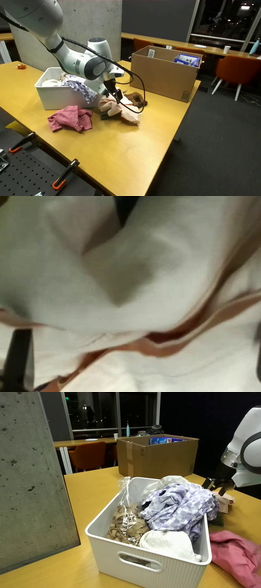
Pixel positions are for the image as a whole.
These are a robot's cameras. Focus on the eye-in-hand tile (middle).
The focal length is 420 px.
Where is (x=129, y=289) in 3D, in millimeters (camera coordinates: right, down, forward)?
(-1, -1, 151)

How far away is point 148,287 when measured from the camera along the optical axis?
0.493 ft

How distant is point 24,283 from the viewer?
0.484 ft

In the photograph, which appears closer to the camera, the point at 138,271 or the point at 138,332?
the point at 138,271

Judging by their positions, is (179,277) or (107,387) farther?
(107,387)

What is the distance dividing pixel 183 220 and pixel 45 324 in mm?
64

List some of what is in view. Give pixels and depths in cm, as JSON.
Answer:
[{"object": "peach laundry", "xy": [63, 283], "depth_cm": 14.7}]

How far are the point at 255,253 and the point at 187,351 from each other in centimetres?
4.7

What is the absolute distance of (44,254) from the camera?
147 mm

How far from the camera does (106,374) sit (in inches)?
8.36

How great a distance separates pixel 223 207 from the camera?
0.158 m

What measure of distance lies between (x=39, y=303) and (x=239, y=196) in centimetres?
8.3

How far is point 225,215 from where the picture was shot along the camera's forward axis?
0.159 m

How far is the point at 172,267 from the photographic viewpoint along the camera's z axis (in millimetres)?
152

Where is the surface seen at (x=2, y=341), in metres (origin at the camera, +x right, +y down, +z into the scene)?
(-0.055, 0.020, 0.172)

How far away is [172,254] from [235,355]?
0.054 meters

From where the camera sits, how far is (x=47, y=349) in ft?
0.588

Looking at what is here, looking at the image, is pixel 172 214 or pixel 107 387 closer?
pixel 172 214
